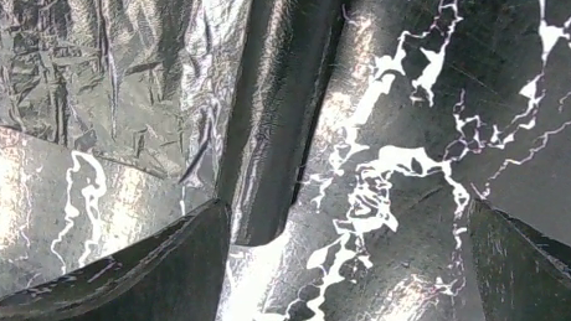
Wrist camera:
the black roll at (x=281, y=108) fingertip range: 6 cm
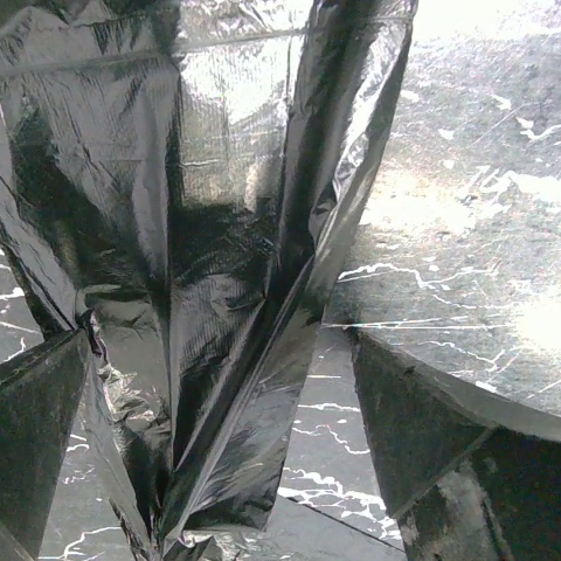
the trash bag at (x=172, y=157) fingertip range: 6 cm
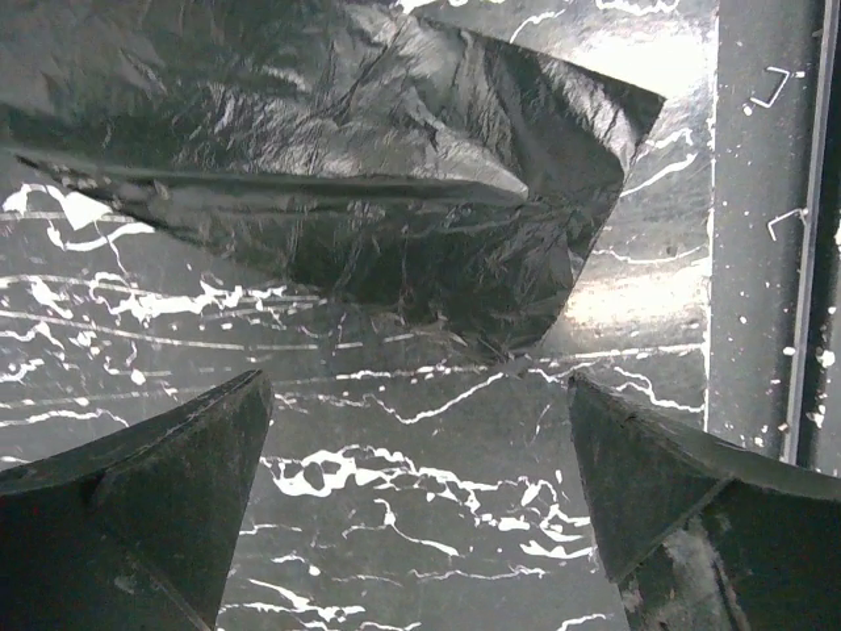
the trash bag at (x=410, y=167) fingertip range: 9 cm
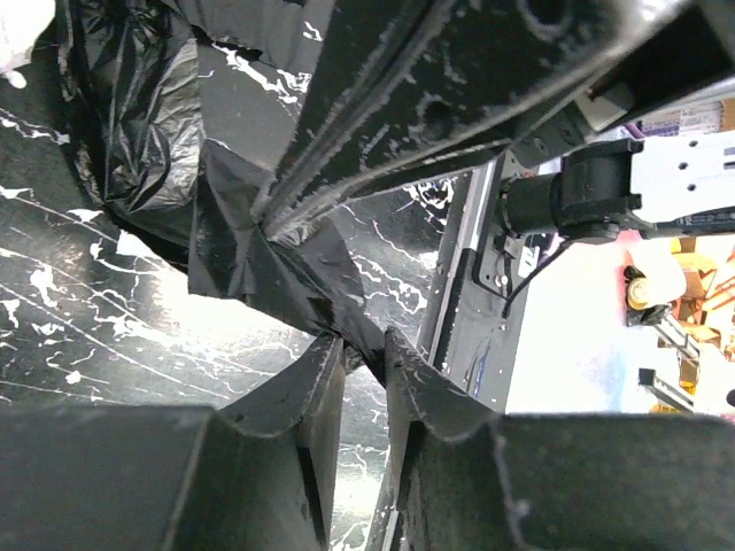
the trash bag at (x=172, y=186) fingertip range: 19 cm
